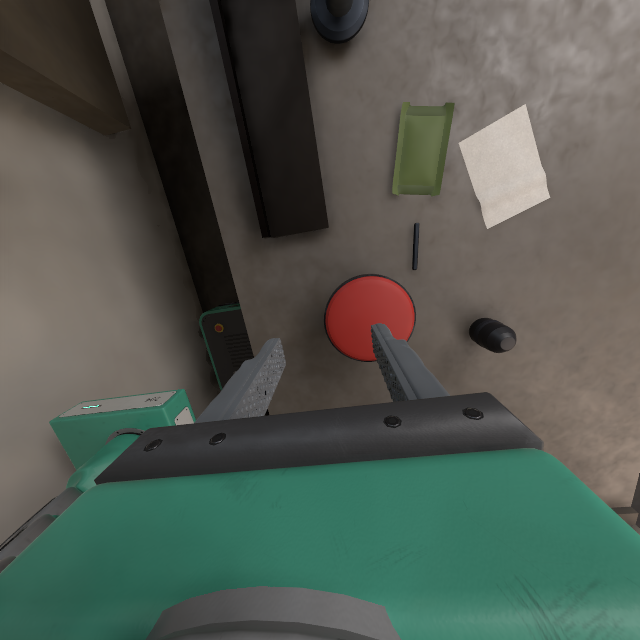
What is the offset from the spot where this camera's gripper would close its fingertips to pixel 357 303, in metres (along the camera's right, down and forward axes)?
(0.077, -0.056, 0.326)

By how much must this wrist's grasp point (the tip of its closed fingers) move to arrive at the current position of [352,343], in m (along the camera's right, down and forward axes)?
(0.069, 0.034, 0.352)

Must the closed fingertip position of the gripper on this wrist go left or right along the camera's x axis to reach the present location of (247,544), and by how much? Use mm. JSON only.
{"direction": "left", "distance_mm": 18}

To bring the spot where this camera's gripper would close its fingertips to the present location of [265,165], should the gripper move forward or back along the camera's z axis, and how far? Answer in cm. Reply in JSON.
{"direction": "forward", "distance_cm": 33.2}

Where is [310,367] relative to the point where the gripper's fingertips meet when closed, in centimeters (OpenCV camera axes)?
(-3.3, 11.8, 49.4)

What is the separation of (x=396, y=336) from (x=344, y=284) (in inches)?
6.54

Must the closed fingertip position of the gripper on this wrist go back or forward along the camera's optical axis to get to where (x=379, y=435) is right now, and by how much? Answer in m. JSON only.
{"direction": "back", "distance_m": 0.125}

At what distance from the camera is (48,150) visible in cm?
76.5

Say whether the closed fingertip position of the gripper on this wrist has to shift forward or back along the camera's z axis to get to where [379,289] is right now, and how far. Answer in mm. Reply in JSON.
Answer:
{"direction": "forward", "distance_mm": 314}

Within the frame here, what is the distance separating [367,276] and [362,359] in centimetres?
19.4

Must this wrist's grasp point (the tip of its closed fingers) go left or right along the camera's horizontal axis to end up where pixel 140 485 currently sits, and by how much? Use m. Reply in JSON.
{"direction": "left", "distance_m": 0.049}

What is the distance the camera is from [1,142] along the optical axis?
0.654 m

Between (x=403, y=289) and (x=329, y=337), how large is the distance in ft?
0.643

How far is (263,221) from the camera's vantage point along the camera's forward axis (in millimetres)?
528

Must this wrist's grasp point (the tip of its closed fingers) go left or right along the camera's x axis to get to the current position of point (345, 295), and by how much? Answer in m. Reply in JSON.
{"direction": "right", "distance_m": 0.050}

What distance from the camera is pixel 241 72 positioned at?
1.549 feet

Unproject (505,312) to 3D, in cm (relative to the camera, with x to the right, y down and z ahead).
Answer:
(47.9, -1.9, 60.3)

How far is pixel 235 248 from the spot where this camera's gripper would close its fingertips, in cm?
50.8

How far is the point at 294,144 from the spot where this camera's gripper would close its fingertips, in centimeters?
51.3

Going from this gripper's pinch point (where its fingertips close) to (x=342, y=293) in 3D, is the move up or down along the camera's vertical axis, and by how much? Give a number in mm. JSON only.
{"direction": "up", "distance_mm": 78}
